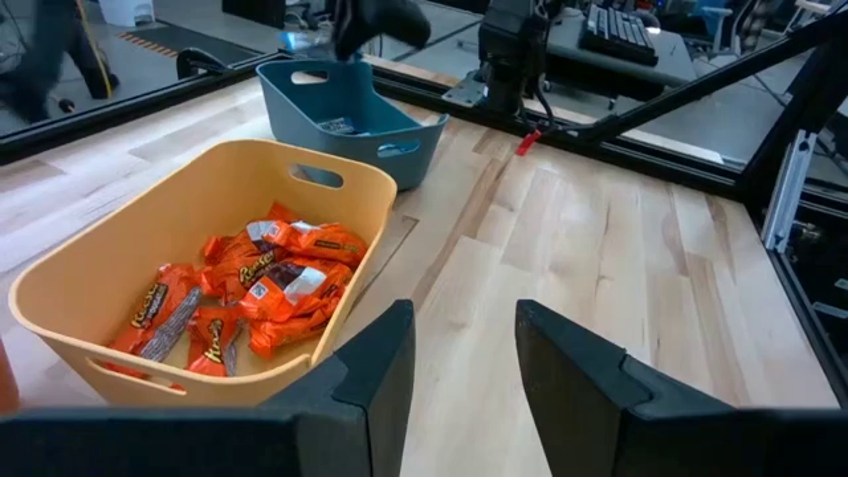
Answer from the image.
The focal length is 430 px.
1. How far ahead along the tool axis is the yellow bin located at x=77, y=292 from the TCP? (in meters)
Counting only the direction the gripper points, the yellow bin located at x=77, y=292 is ahead of the jaw tips by 0.10 m.
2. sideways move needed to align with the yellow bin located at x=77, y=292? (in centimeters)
Lining my fingers up with the yellow bin located at x=77, y=292 takes a sideways move of 20 cm to the left.
